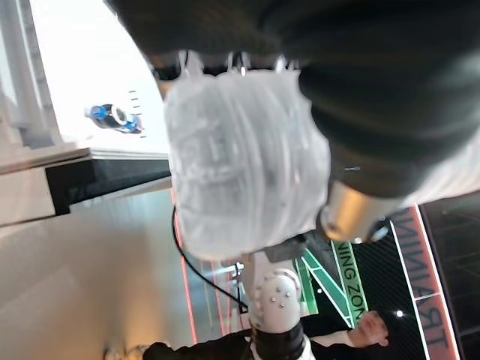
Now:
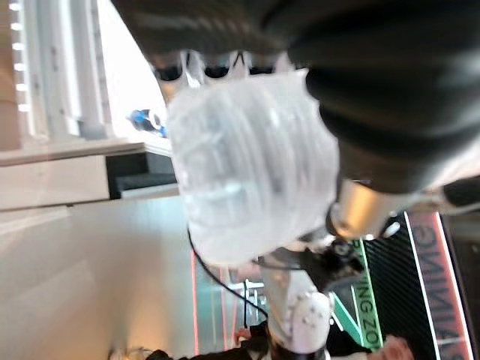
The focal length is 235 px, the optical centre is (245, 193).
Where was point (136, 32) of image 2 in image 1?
on the gripper
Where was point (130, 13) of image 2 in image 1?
on the gripper
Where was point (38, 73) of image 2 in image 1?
out of view
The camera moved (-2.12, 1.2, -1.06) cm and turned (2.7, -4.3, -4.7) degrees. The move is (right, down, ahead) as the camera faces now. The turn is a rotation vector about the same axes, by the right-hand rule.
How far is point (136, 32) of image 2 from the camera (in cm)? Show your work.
In image 1: it moves with the camera, so can't triangulate
Estimated depth ≈ 7.7 cm
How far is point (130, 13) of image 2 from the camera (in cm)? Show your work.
In image 1: it moves with the camera, so can't triangulate
Estimated depth ≈ 6.9 cm
